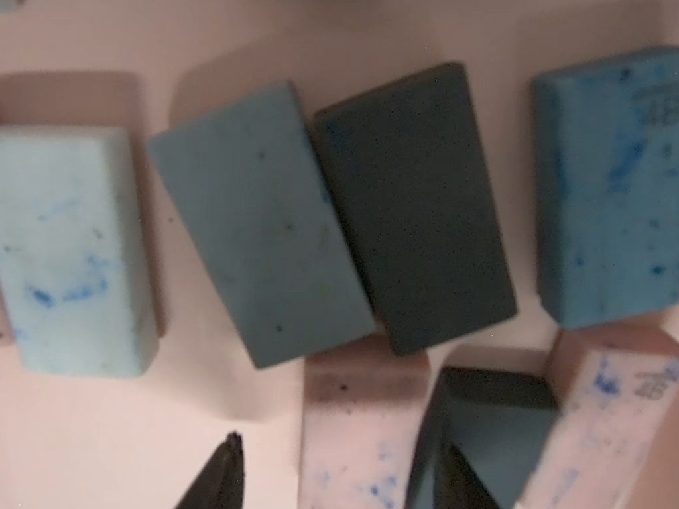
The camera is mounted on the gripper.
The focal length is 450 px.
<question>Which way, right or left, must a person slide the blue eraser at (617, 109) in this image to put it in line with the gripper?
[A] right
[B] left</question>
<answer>B</answer>
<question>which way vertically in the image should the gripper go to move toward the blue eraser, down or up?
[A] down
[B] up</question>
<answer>B</answer>
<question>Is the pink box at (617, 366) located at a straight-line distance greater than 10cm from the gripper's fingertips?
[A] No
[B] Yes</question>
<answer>A</answer>
